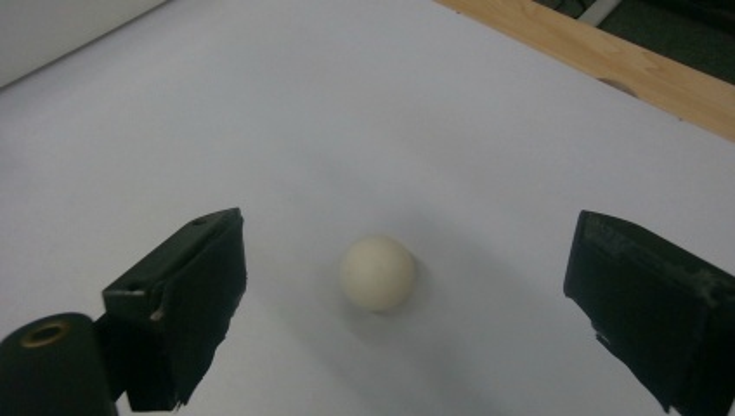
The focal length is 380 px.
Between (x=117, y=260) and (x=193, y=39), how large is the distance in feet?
0.673

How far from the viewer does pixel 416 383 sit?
198mm

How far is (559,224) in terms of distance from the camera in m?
0.245

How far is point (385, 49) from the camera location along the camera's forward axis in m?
0.325

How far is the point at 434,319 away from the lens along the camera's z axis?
214mm

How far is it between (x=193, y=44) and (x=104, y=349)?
32.8cm

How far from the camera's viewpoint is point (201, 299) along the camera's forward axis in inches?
2.82

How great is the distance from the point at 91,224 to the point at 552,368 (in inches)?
11.38

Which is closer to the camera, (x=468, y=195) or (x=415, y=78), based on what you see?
(x=468, y=195)

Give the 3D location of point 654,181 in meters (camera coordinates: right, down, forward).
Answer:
(0.202, -0.019, 0.262)

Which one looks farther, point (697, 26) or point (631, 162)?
point (697, 26)

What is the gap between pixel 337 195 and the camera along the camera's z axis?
252 mm

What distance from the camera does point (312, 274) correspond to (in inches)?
8.88

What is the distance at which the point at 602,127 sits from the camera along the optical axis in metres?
0.285

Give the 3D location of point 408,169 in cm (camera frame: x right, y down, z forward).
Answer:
(2.9, -2.7, 26.4)

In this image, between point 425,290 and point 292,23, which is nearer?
point 425,290

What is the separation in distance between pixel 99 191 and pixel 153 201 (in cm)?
3.9
